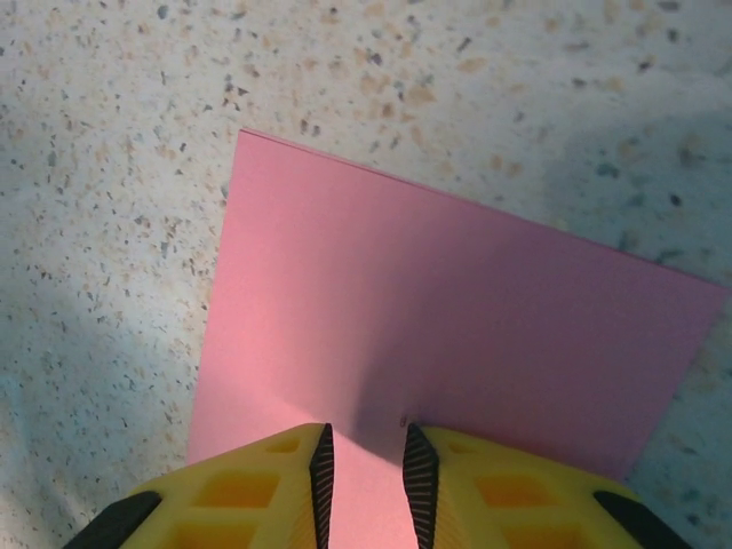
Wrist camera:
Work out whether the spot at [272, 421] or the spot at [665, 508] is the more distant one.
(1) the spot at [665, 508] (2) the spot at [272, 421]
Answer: (2)
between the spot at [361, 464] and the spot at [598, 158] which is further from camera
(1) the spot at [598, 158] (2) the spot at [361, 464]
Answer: (2)
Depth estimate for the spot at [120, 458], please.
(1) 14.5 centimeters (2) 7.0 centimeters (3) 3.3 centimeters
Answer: (1)
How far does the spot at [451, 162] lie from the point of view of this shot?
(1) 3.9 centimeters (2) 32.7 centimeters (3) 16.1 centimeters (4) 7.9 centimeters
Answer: (4)
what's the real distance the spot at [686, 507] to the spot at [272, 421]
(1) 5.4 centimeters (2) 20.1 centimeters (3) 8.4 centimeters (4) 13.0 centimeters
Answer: (3)
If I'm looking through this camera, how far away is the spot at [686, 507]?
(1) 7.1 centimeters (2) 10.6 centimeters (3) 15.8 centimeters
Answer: (1)
